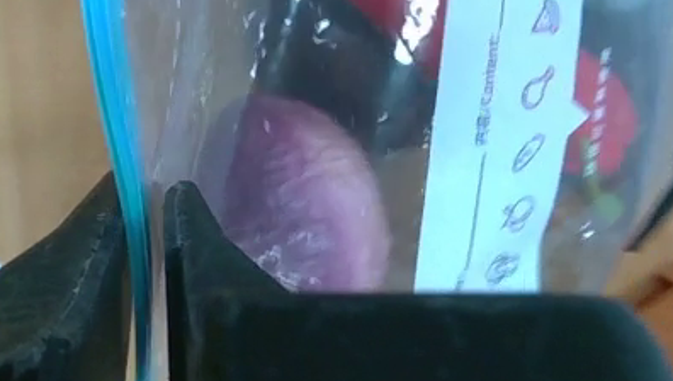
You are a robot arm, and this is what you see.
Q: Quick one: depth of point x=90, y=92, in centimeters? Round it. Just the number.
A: 25
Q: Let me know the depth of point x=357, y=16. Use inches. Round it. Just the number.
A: 8
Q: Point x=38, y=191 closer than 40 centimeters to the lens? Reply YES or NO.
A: YES
